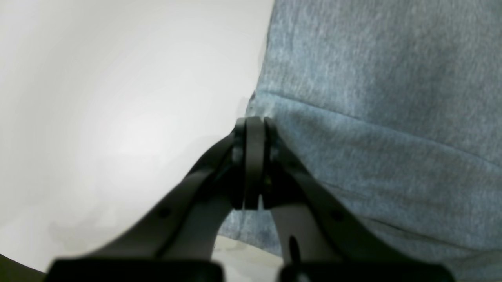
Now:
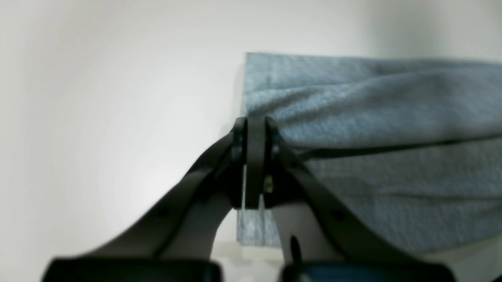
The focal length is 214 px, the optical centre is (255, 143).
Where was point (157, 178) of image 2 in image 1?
[163, 105]
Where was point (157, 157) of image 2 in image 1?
[171, 84]
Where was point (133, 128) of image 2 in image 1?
[156, 45]
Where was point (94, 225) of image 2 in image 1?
[82, 129]
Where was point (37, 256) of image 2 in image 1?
[11, 141]
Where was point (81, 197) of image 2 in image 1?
[78, 97]
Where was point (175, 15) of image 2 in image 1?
out of view
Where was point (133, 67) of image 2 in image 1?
out of view
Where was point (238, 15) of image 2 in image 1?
out of view
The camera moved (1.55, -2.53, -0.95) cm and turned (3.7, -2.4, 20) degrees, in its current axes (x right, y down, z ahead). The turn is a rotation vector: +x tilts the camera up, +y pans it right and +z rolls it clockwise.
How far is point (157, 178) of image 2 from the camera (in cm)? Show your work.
Match in image 1: (163, 105)
Lens distortion: small
Corrected for the turn = (163, 105) rotated by (-3.7, 2.4, -20) degrees = (169, 151)
Disparity in y = 151 - 178 = -27 px
Pixels from centre = 151 - 143 = 8 px
Depth = (focal length * move down - pixels from centre * move ahead) / disparity = (214 * (-2.53) - 8 * (-0.95)) / (-27) = (-541.42 - (-7.6)) / (-27) = -533.82 / (-27) = 19.8 cm
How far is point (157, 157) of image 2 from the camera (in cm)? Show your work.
Match in image 1: (171, 84)
Lens distortion: small
Corrected for the turn = (171, 84) rotated by (-3.7, 2.4, -20) degrees = (170, 129)
Disparity in y = 129 - 157 = -28 px
Pixels from centre = 129 - 143 = -14 px
Depth = (focal length * move down - pixels from centre * move ahead) / disparity = (214 * (-2.53) - (-14) * (-0.95)) / (-28) = (-541.42 - 13.3) / (-28) = -554.72 / (-28) = 19.8 cm
